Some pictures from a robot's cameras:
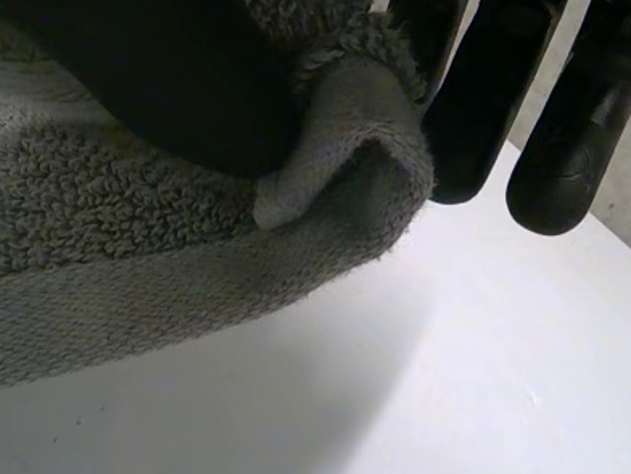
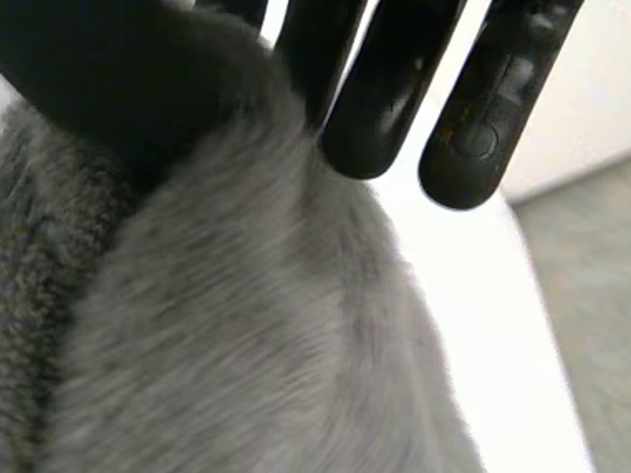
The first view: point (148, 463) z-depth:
0.157 m
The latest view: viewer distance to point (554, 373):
0.693 m
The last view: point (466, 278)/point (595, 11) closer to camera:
Point (466, 278)
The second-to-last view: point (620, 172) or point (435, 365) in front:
Point (435, 365)
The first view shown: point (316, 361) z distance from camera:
0.216 m
